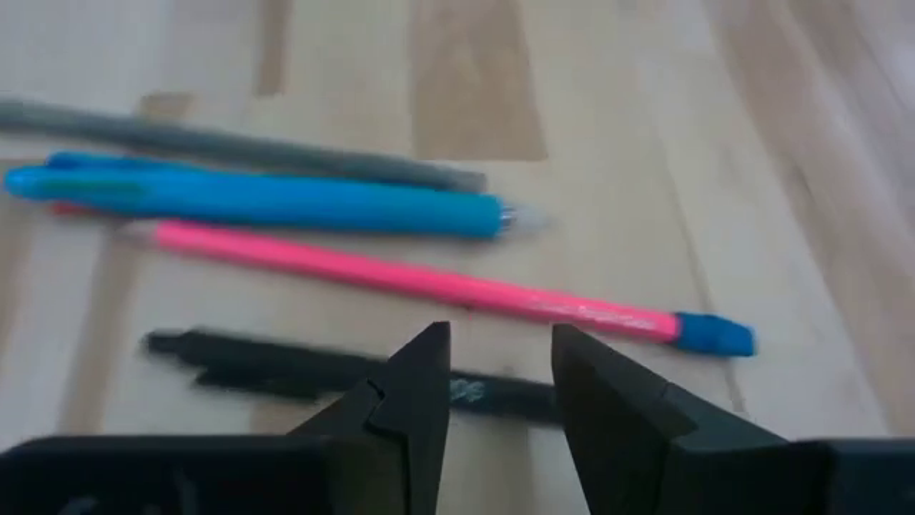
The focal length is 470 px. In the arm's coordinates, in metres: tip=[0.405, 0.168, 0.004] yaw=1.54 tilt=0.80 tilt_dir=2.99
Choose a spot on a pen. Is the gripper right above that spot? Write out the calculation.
Pen: at (132, 186)
Where the gripper would land: (487, 359)
Offset right in the image ≈ -0.097 m
Offset up in the image ≈ 0.039 m
Image right, in the arm's axes = (cos(yaw), sin(yaw)) = (cos(1.54), sin(1.54)) = (0.031, 1.000)
Image up, in the arm's axes = (-sin(yaw), cos(yaw)) = (-1.000, 0.031)
Move = offset right × image right + offset up × image up = -0.097 × (0.031, 1.000) + 0.039 × (-1.000, 0.031) = (-0.042, -0.096) m
Target = tip + move = (0.405, 0.168) + (-0.042, -0.096) = (0.363, 0.072) m
Distance to move = √((-0.042)² + (-0.096)²) = 0.105 m
Lined up (within 0.02 m)? 0.105 ≥ 0.02, so no
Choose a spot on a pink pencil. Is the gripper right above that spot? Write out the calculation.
Pink pencil: at (701, 334)
Where the gripper would land: (487, 359)
Offset right in the image ≈ 0.060 m
Offset up in the image ≈ 0.007 m
Image right, in the arm's axes = (cos(yaw), sin(yaw)) = (cos(1.54), sin(1.54)) = (0.031, 1.000)
Image up, in the arm's axes = (-sin(yaw), cos(yaw)) = (-1.000, 0.031)
Move = offset right × image right + offset up × image up = 0.060 × (0.031, 1.000) + 0.007 × (-1.000, 0.031) = (-0.005, 0.060) m
Target = tip + move = (0.405, 0.168) + (-0.005, 0.060) = (0.400, 0.228) m
Distance to move = √((-0.005)² + 0.060²) = 0.060 m
Lined up (within 0.02 m)? 0.060 ≥ 0.02, so no
